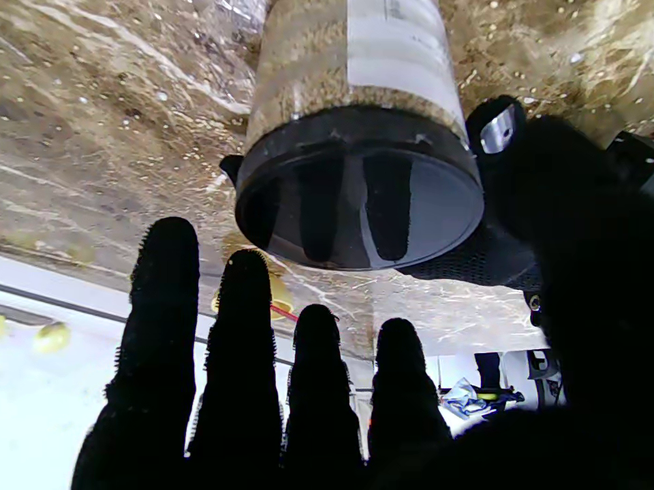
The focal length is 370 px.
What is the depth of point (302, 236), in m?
0.106
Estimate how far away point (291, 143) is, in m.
0.086
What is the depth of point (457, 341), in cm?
72.2
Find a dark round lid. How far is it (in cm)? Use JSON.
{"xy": [359, 188], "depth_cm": 9.1}
